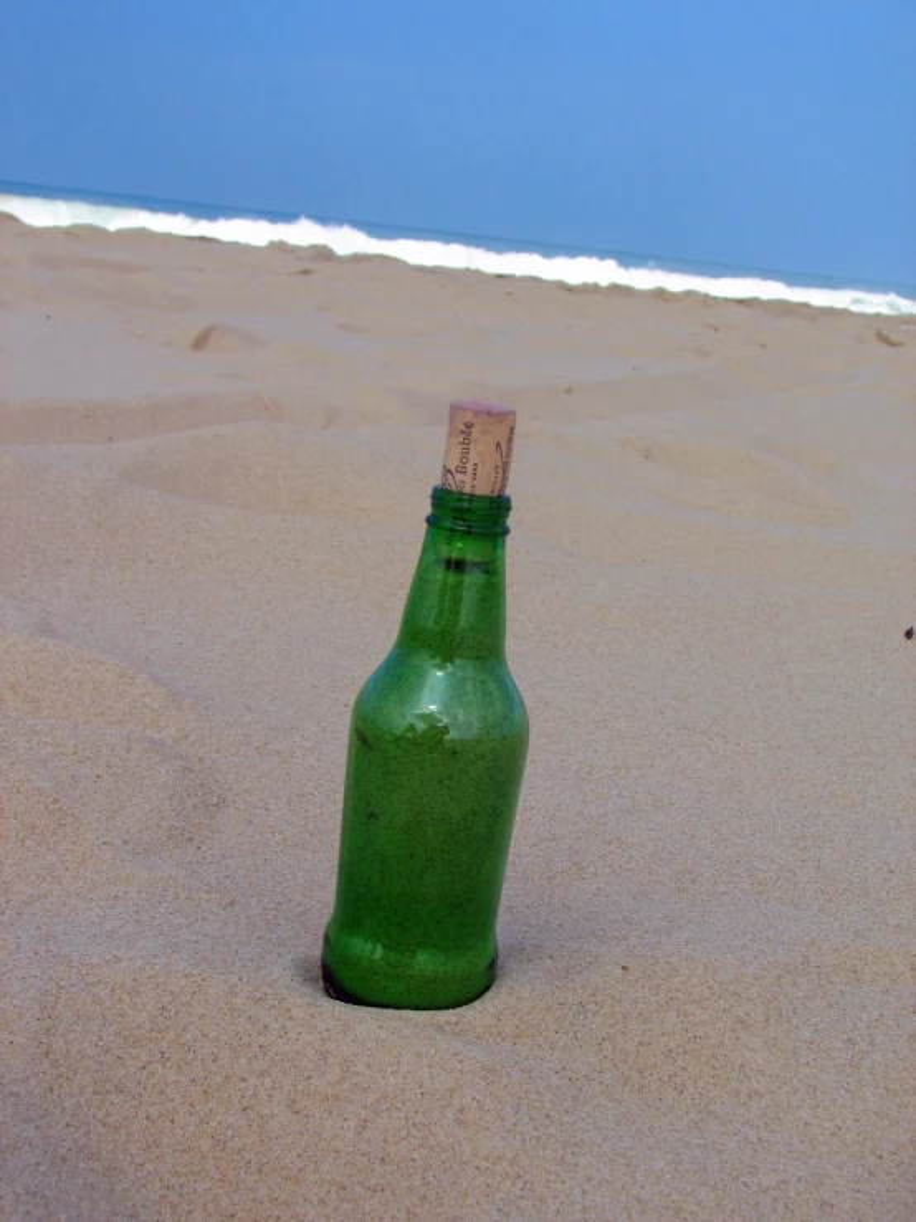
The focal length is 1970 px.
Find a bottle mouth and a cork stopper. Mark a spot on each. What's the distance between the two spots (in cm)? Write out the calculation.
Bottle mouth: pixel (468, 513), depth ~ 68.9 cm
Cork stopper: pixel (478, 448), depth ~ 68.2 cm
Offset across the image ~ 2.2 cm
Depth offset = 68.9 - 68.2 = 0.7 cm
Total distance = sqrt(offset across the image**2 + depth offset**2) = sqrt(2.2**2 + 0.7**2) = 2.3 cm
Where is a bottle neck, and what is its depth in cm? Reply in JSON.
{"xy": [460, 581], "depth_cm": 69.9}
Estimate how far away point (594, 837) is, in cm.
93.8
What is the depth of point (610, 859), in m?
0.916
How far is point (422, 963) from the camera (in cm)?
72.8
